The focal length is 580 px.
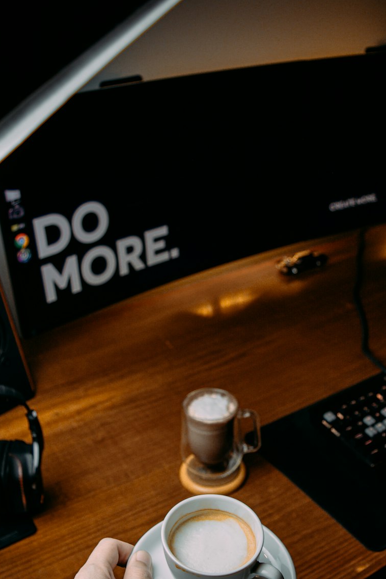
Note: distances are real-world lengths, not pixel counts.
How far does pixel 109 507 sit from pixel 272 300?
2.01 feet

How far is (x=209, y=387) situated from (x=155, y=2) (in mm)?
739

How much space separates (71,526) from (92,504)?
0.13 feet

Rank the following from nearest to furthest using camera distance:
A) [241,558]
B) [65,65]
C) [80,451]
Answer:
[65,65]
[241,558]
[80,451]

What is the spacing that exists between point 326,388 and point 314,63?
20.7 inches

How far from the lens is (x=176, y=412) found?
926 mm

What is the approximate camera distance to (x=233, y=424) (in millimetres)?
799

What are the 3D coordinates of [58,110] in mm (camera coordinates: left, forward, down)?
(174, 780, -230)

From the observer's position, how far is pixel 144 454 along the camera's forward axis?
84cm

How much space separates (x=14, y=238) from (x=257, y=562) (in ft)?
1.71

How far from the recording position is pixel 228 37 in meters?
1.26

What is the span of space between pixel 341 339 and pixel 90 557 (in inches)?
26.1

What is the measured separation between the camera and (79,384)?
1000 mm

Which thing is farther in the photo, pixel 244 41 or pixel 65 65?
pixel 244 41

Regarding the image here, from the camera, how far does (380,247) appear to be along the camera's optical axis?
1441 millimetres

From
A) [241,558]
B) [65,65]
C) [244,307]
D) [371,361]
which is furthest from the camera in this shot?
[244,307]

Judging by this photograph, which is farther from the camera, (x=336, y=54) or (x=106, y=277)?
(x=336, y=54)

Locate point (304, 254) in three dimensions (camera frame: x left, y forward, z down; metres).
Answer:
(-0.26, 1.36, -0.08)

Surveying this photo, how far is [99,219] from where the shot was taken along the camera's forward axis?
87 centimetres

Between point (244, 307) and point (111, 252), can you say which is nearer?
point (111, 252)

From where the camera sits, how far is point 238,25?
1.26 meters

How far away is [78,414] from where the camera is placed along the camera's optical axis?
93 centimetres

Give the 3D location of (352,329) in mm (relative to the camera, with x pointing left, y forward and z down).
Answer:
(-309, 1121, 77)
